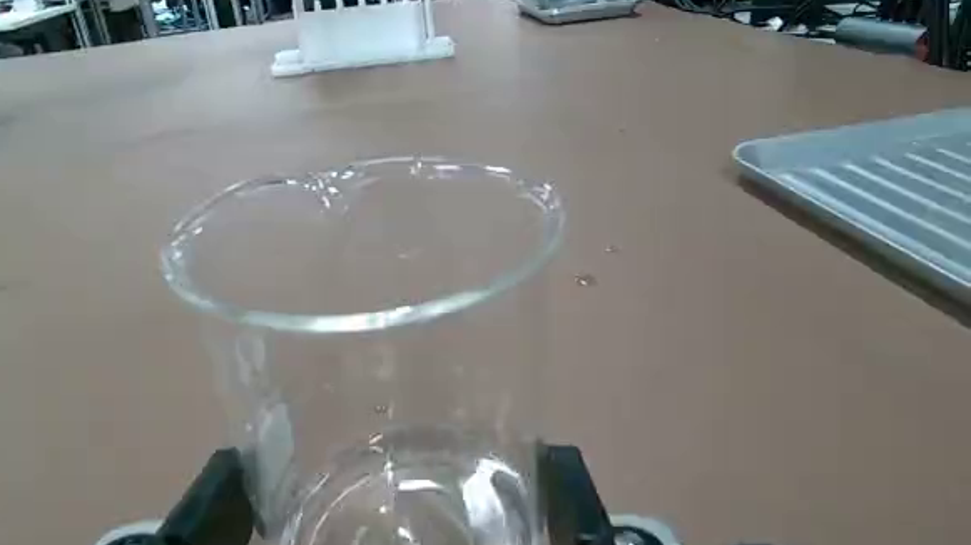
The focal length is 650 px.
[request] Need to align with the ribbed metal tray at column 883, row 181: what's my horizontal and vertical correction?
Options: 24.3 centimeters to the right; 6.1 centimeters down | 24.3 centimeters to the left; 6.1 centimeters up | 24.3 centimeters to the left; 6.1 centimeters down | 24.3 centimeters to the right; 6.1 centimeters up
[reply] 24.3 centimeters to the right; 6.1 centimeters up
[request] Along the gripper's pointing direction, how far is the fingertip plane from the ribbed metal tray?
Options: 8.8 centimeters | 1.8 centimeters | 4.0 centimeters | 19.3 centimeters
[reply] 19.3 centimeters
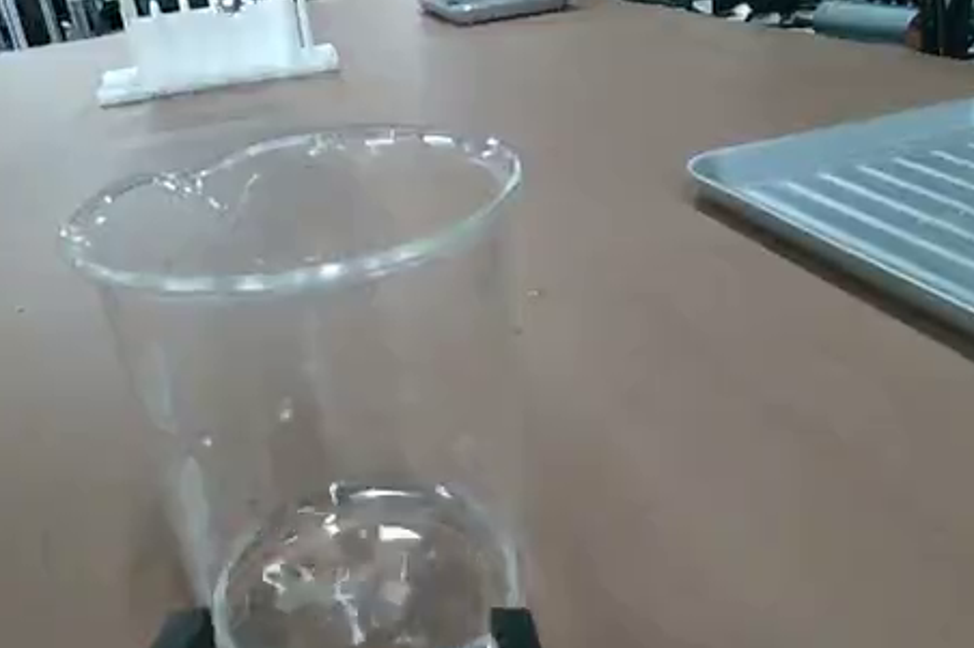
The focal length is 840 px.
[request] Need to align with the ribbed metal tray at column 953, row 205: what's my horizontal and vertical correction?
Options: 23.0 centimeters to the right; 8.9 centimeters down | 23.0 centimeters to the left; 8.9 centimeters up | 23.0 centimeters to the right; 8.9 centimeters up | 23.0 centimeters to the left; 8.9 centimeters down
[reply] 23.0 centimeters to the right; 8.9 centimeters up
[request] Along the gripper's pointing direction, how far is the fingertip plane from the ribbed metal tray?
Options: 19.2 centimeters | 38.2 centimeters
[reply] 19.2 centimeters
